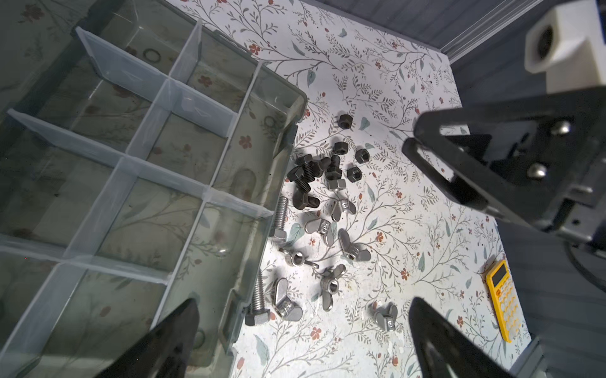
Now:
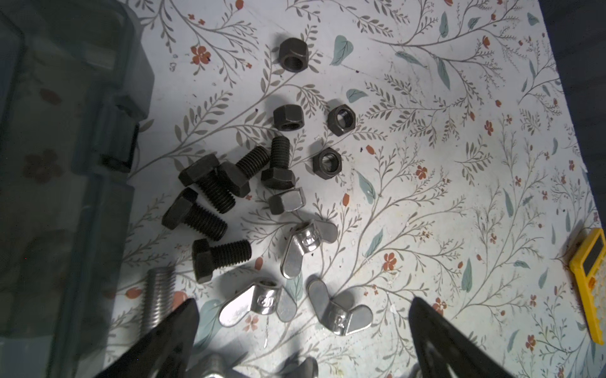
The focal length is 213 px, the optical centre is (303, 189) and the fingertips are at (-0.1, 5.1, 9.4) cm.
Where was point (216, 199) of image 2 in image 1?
[307, 175]
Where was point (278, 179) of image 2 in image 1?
[336, 172]
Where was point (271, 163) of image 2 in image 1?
[331, 166]
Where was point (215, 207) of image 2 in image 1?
[306, 178]
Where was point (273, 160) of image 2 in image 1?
[332, 164]
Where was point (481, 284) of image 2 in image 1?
[430, 270]
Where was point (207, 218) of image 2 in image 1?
[303, 182]
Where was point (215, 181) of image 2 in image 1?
[309, 167]
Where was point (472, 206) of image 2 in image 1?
[426, 222]
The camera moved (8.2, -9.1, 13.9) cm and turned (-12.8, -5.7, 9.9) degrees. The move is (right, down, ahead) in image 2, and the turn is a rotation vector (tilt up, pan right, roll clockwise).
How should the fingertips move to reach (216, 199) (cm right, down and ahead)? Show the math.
Same point in image 1: (307, 175)
Lens distortion: small
Corrected for the turn = (307, 175) rotated by (12.8, 5.7, -9.9) degrees = (322, 123)
Parallax in x = 322 - 216 = 106 px
Pixels from centre = 322 - 303 = 19 px
Depth = (focal length · move right - pixels from centre · move ahead) / parallax = (213 · 8.2 - 19 · 13.9) / 106 = (1746.6 - 264.1) / 106 = 1482.5 / 106 = 14.0 cm
Right of the camera = (x - centre x) · depth / focal length = (216 - 303) · 14.0 / 213 = -5.7 cm
Down from the camera = (y - centre y) · depth / focal length = (199 - 189) · 14.0 / 213 = 0.7 cm
Offset = (right, down, depth) - fingertips = (-5.7, 0.7, 14.0) - (-0.1, 5.1, 9.4) = (-5.6, -4.4, 4.6) cm
Between the fingers? no
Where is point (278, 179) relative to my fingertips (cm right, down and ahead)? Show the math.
Same point in image 1: (336, 172)
Lens distortion: small
Corrected for the turn = (336, 172) rotated by (12.8, 5.7, -9.9) degrees = (352, 114)
Parallax in x = 352 - 278 = 74 px
Pixels from centre = 352 - 303 = 49 px
Depth = (focal length · move right - pixels from centre · move ahead) / parallax = (213 · 8.2 - 49 · 13.9) / 74 = (1746.6 - 681.1) / 74 = 1065.5 / 74 = 14.4 cm
Right of the camera = (x - centre x) · depth / focal length = (278 - 303) · 14.4 / 213 = -1.7 cm
Down from the camera = (y - centre y) · depth / focal length = (179 - 189) · 14.4 / 213 = -0.7 cm
Offset = (right, down, depth) - fingertips = (-1.7, -0.7, 14.4) - (-0.1, 5.1, 9.4) = (-1.6, -5.8, 5.0) cm
Between the fingers? no
